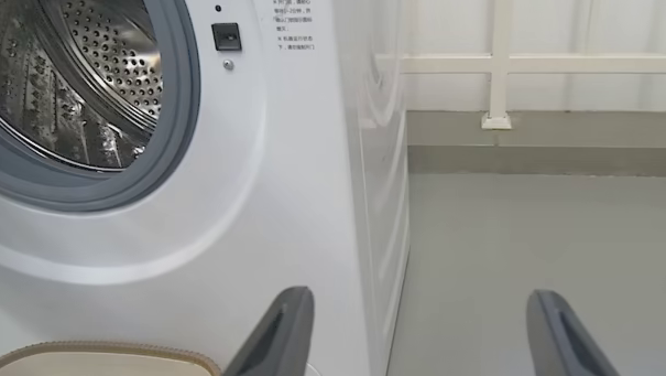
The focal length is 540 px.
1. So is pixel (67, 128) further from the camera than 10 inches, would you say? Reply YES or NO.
YES.
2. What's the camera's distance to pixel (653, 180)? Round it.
45 inches.
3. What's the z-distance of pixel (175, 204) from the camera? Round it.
22 inches.
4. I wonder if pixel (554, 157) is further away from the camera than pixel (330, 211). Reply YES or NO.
YES.
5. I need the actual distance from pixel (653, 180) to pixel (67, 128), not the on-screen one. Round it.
44 inches.
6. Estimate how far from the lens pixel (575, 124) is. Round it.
51 inches.
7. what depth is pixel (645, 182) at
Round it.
45 inches.
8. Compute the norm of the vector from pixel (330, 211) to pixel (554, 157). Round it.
35 inches.
